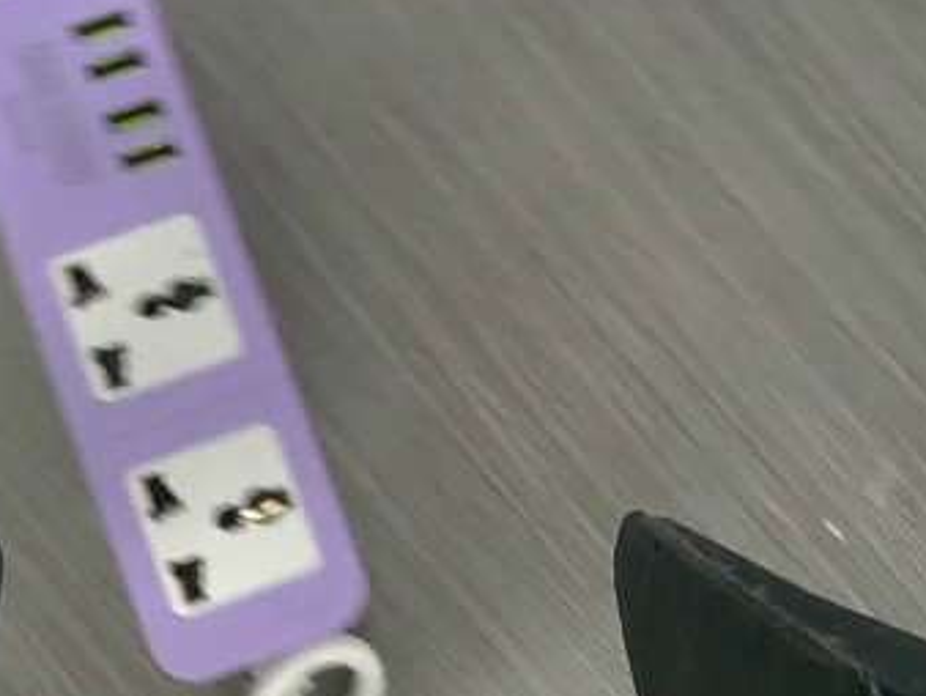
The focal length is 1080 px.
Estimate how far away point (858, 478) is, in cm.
27.4
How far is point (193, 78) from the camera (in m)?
0.269
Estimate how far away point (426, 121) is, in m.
0.272
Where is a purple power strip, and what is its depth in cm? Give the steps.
Location: (67, 91)
Edges: (44, 360), (255, 283)
Size in the image = √((255 - 44)² + (360 - 283)²) = 225 px
True size ≈ 4.8 cm
Distance = focal length × true size / size in the image = 1080 × 4.8 / 225 = 23.0 cm
